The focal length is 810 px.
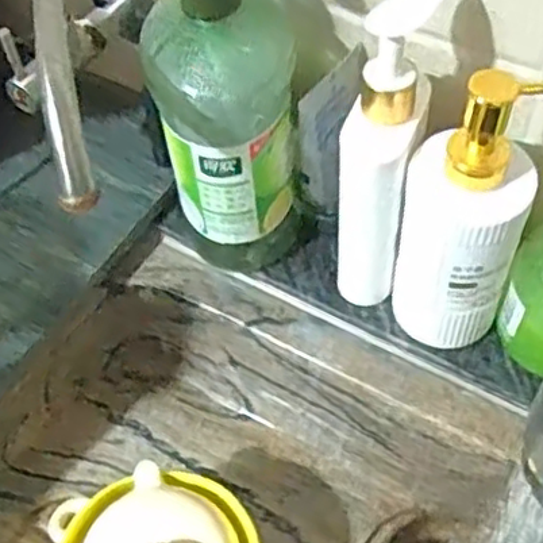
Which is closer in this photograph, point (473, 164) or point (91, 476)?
point (473, 164)

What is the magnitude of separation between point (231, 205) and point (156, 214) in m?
0.116

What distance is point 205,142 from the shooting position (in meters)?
0.502

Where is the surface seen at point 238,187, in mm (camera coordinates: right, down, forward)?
(-22, -56, 535)

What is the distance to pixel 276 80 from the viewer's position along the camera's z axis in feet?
1.653

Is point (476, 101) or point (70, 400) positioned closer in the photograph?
point (476, 101)

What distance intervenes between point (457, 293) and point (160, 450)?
0.284 m

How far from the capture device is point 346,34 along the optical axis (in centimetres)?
53.9

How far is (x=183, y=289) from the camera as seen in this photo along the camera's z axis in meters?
0.636

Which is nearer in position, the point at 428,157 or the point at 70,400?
the point at 428,157

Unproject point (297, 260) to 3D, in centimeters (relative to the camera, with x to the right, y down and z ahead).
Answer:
(2.0, -0.9, 62.0)

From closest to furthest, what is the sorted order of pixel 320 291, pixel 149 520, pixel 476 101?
pixel 476 101
pixel 149 520
pixel 320 291

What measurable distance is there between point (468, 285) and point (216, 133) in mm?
181

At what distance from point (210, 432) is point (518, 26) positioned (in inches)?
15.57

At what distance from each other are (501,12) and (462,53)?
0.042 m

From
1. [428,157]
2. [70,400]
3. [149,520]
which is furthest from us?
[70,400]

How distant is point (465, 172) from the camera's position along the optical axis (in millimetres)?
452

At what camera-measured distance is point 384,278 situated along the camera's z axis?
560 mm

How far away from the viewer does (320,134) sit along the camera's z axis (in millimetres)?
537

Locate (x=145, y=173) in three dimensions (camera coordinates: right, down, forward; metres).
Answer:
(-0.106, -0.082, 0.677)

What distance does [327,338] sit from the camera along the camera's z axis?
613mm

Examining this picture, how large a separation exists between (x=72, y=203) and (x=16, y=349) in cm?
20.4

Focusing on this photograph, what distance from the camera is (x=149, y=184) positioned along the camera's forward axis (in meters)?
0.677
